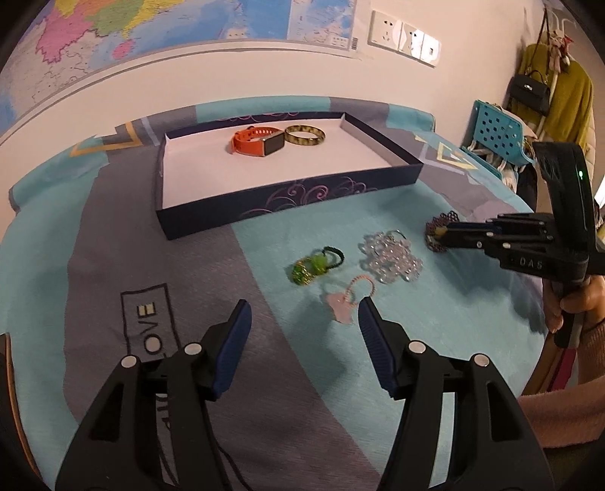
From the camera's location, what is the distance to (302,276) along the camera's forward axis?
156mm

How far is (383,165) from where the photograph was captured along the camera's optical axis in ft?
0.969

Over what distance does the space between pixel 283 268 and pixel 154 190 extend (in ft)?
0.573

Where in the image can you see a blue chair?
(495,132)

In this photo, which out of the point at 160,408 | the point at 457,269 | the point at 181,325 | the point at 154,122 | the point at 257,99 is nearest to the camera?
the point at 160,408

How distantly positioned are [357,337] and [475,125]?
968 mm

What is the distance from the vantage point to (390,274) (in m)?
0.173

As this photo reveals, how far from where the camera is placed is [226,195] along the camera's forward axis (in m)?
0.167

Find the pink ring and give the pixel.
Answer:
(346,302)

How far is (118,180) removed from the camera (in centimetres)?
21.8

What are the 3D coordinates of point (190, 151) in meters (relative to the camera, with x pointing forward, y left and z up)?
(0.266, 0.151, 0.123)

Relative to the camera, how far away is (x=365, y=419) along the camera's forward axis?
0.326 feet

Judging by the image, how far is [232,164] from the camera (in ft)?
0.823

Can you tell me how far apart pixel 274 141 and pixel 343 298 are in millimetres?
207

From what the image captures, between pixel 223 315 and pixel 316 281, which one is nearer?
pixel 223 315

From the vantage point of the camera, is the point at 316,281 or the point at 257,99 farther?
the point at 257,99

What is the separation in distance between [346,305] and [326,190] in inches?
4.38

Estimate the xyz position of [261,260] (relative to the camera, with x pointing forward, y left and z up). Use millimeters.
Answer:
(170, 32, -12)

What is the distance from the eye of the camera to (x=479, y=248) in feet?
0.538
